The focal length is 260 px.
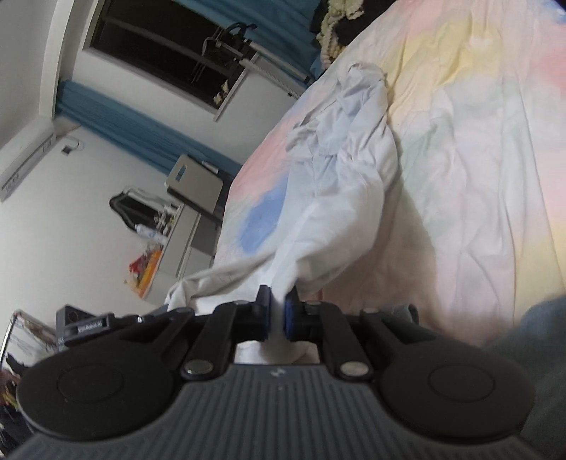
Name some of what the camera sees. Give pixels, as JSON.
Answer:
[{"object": "window", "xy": [170, 53]}]

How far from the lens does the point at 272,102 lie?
1.795 metres

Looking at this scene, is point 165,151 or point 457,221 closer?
point 457,221

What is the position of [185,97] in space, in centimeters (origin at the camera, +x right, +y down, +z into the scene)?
(-72.8, -103.4, 181.8)

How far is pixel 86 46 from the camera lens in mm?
1361

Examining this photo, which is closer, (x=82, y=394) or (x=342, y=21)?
(x=82, y=394)

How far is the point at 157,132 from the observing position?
1.937m

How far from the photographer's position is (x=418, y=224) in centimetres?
25.4

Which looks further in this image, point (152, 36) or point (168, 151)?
point (168, 151)

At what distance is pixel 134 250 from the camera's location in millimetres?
1672

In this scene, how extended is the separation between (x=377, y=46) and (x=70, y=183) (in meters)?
2.146

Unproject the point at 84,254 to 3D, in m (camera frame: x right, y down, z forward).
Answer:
(-1.304, 0.179, 1.432)

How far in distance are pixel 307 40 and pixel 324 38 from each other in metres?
0.323

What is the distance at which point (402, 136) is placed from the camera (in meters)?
0.330

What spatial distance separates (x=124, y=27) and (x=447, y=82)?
226.8 centimetres

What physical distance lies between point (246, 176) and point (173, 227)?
3.024ft

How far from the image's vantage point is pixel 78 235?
1463mm

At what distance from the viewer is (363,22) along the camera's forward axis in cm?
92.6
